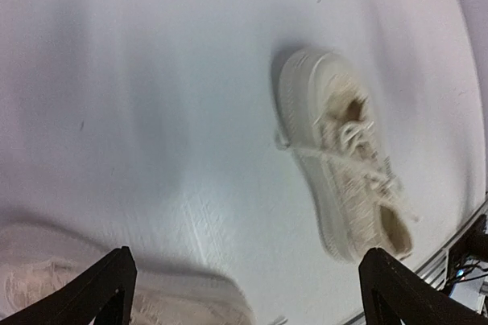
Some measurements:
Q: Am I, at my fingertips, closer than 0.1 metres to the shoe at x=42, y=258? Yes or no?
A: no
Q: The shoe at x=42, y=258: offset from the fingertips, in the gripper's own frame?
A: 0.155 metres to the left, 0.064 metres down, 0.027 metres forward
